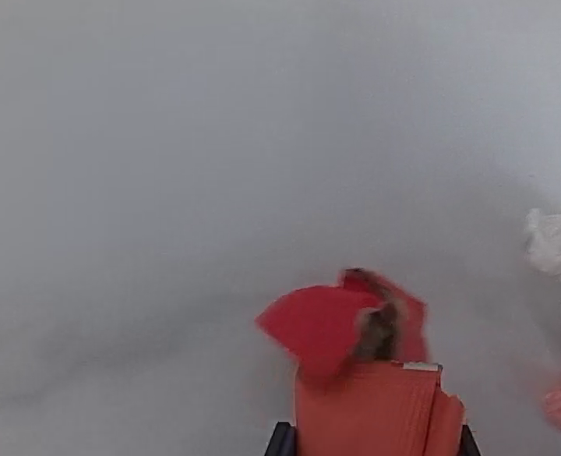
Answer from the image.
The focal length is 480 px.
depth to the spot at pixel (288, 447): 10 centimeters.
the spot at pixel (469, 128) vs the spot at pixel (31, 355) farther: The spot at pixel (469, 128).
depth of the spot at pixel (24, 440): 16 centimeters.
distance from camera to the spot at pixel (52, 53): 25 centimeters.
the spot at pixel (271, 397) distance from viewpoint: 17 centimeters.
the spot at pixel (165, 448) depth value: 16 centimeters.
